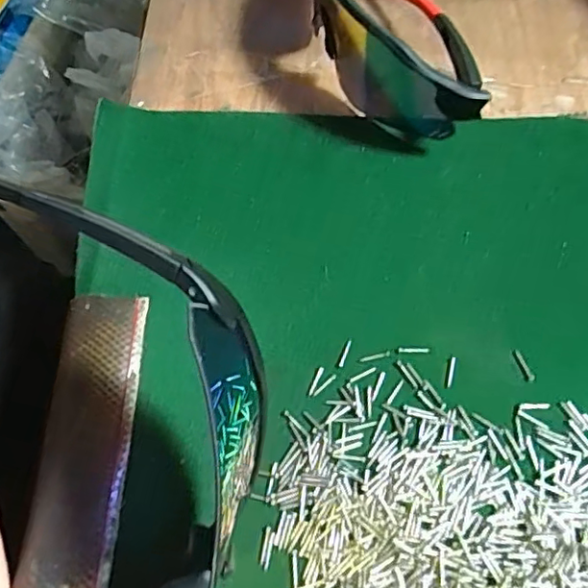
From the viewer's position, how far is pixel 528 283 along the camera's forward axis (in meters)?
0.26

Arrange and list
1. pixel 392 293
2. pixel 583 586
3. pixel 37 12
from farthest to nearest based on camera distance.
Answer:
pixel 37 12
pixel 392 293
pixel 583 586

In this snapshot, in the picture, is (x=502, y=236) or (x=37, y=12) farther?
(x=37, y=12)

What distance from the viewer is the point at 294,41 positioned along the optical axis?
0.32 m

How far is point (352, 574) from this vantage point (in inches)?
8.45

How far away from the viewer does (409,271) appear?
0.27 meters

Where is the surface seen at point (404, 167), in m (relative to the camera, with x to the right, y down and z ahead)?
(0.052, -0.061, 0.286)

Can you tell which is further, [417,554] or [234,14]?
[234,14]

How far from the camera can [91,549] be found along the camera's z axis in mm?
214

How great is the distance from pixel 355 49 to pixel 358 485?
214 millimetres

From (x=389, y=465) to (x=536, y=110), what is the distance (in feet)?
0.63

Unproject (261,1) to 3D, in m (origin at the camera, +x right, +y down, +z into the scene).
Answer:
(-0.018, -0.171, 0.330)

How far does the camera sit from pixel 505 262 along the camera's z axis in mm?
267

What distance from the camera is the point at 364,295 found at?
26.0cm

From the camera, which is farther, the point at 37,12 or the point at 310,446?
the point at 37,12

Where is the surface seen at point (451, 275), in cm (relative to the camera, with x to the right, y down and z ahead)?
(6.7, -0.9, 26.4)

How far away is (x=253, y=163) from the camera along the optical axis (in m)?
0.29

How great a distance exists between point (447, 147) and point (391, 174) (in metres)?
0.03

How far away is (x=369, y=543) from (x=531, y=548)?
54 mm

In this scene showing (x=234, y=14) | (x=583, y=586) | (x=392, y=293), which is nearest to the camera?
(x=583, y=586)

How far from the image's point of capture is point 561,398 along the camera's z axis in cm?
24.3

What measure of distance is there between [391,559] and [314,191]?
15.4 centimetres

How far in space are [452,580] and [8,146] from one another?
32.48 inches
